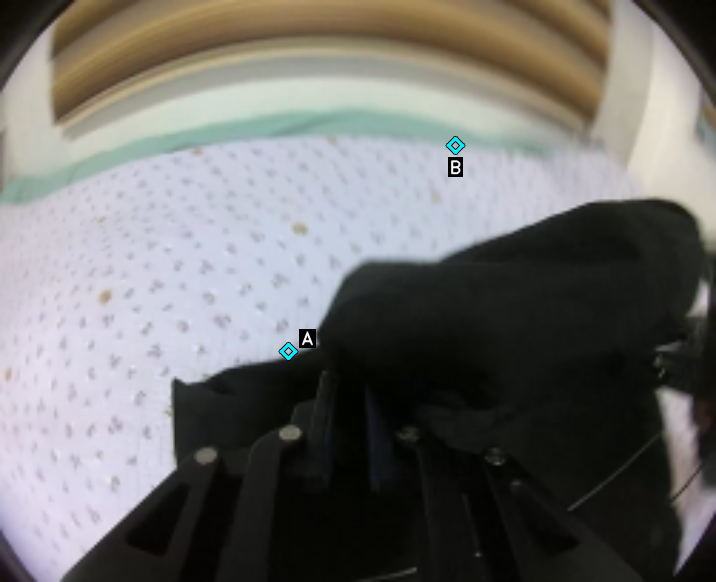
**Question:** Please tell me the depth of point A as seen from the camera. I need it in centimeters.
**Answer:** 22.2 cm.

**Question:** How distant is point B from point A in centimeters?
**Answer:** 48.3 cm.

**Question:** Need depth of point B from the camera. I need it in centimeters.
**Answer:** 44.8 cm.

